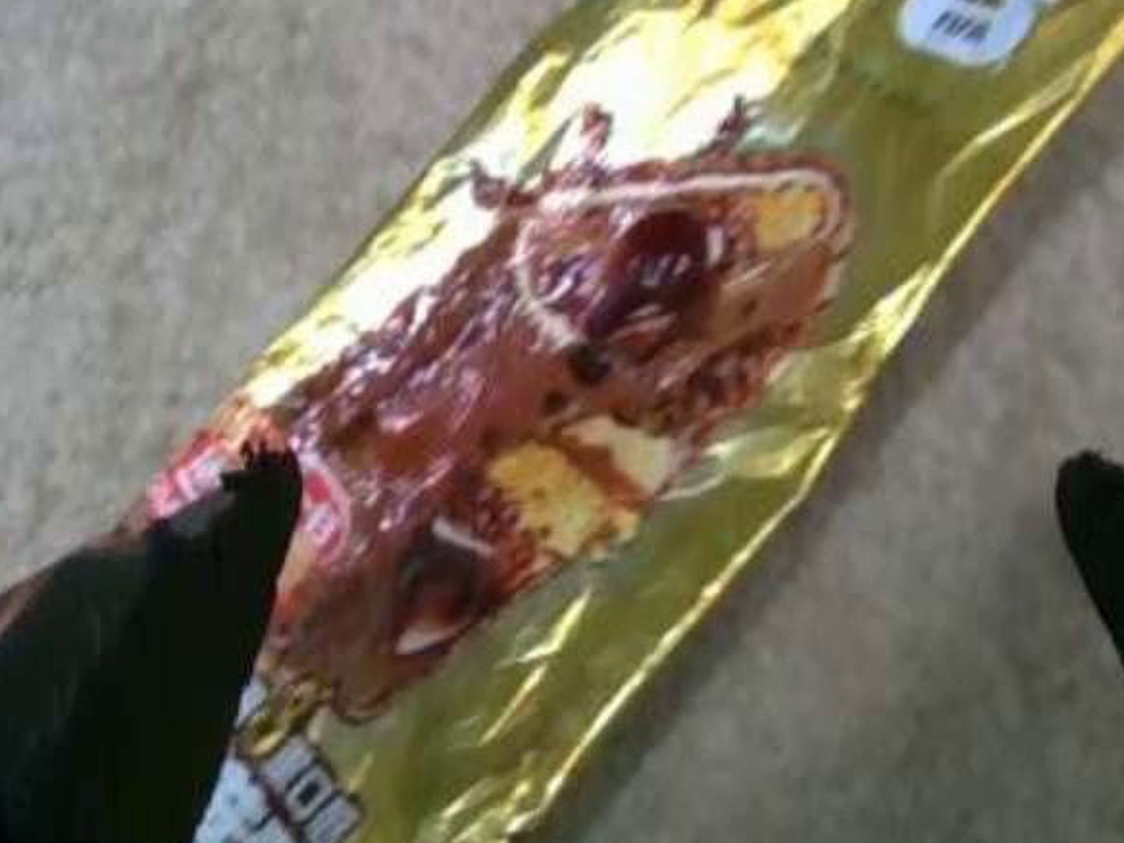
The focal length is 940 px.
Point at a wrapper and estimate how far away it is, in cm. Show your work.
Pixel: (611, 333)
Edges: (382, 227), (766, 536)
Size in the image = sqrt((766 - 382)^2 + (536 - 227)^2) = 493 px
True size: about 6.4 cm
Distance = focal length * true size / size in the image = 940 * 6.4 / 493 = 12.2 cm
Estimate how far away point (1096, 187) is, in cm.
13.1
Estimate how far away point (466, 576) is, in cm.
11.8
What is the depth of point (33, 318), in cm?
15.0
